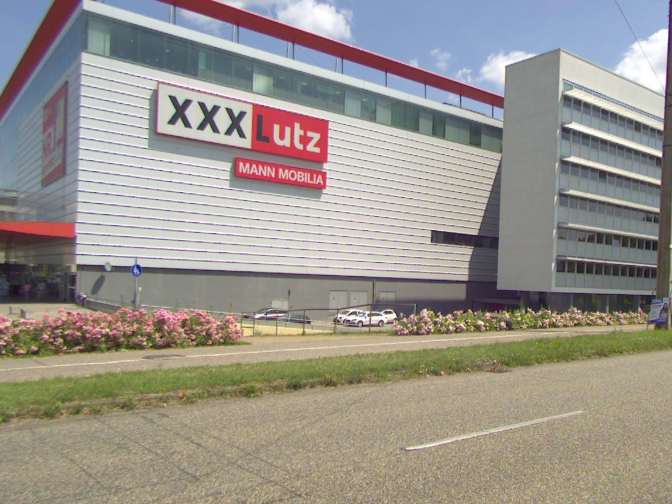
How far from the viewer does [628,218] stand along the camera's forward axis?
230 ft

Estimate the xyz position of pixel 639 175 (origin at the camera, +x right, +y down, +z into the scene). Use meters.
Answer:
(36.69, -8.88, 71.36)

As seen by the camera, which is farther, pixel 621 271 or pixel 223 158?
pixel 621 271

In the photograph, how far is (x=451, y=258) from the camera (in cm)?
7701

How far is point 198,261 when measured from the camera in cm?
5860

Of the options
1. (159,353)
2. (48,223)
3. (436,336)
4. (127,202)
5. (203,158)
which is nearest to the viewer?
(159,353)

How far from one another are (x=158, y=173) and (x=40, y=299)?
16.4 m

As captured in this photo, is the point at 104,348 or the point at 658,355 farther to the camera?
the point at 658,355

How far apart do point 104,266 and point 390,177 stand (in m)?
33.0

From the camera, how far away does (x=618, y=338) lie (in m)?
15.2

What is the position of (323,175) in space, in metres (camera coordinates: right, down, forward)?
(-1.20, -7.87, 65.95)

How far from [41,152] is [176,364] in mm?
63207

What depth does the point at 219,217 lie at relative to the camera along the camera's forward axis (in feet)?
196

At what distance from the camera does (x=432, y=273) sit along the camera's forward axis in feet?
247

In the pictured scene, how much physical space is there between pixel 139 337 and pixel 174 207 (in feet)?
152

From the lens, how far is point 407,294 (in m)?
73.0

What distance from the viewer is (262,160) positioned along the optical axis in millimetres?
62216

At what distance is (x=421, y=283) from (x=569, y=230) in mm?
18881

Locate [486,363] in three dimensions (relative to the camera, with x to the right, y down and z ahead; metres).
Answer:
(2.90, 2.05, 11.42)

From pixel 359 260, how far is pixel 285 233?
9.83 m

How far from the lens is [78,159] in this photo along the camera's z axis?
53119 millimetres

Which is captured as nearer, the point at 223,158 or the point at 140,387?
the point at 140,387

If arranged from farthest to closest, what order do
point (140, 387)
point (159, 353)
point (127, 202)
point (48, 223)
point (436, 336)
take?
point (127, 202) > point (48, 223) > point (436, 336) > point (159, 353) > point (140, 387)
